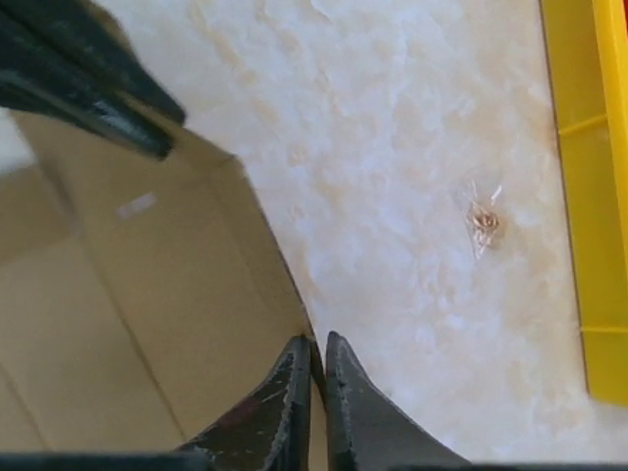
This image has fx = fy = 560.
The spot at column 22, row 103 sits 137 mm from the camera.
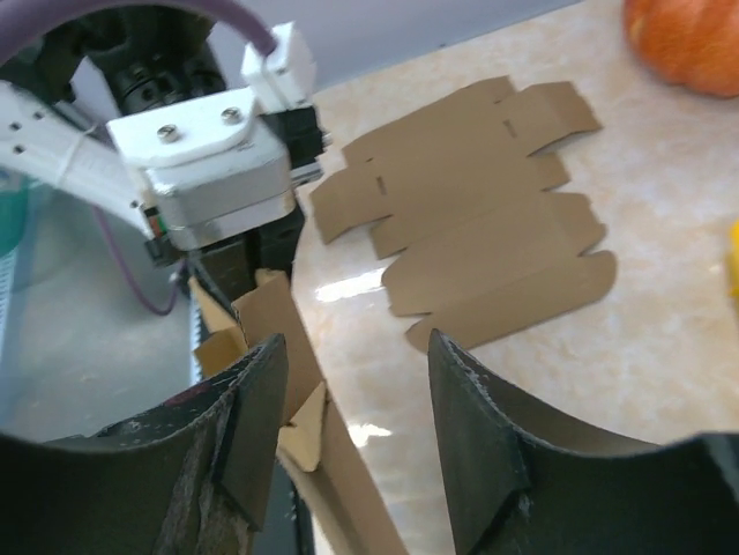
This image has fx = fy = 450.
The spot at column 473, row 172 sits 564 mm from the camera.
